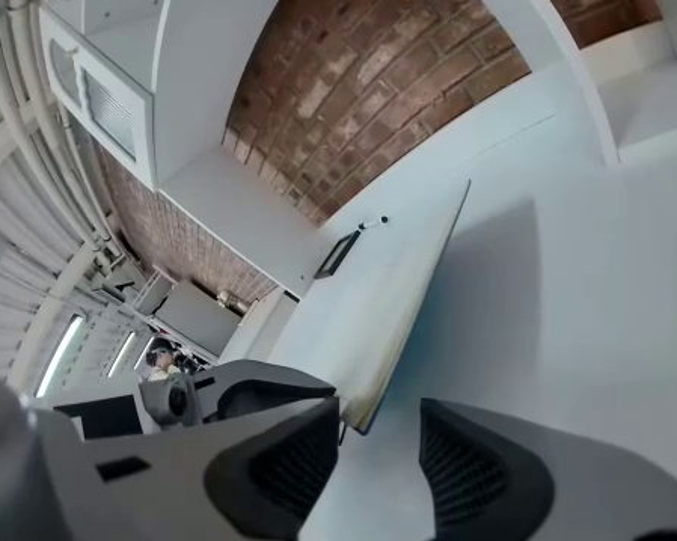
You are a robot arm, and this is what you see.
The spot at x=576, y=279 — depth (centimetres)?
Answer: In this image, the depth of the spot at x=576, y=279 is roughly 11.1 centimetres.
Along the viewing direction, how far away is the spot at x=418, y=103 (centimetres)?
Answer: Looking through the camera, the spot at x=418, y=103 is about 43.0 centimetres away.
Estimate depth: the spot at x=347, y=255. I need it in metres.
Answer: The distance from the camera to the spot at x=347, y=255 is 0.610 metres.
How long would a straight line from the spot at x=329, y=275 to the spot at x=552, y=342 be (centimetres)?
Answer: The spot at x=329, y=275 and the spot at x=552, y=342 are 52.7 centimetres apart.
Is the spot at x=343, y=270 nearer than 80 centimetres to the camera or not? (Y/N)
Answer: Y.
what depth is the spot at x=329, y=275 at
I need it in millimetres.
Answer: Along the camera's viewing axis, the spot at x=329, y=275 is 604 millimetres out.
